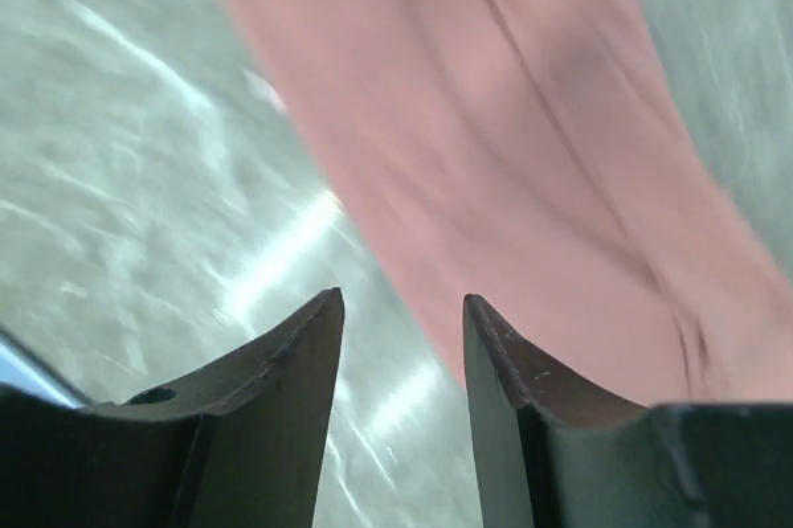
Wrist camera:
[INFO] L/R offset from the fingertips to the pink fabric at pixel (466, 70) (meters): right 0.03
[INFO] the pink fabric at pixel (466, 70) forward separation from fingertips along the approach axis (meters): 0.19
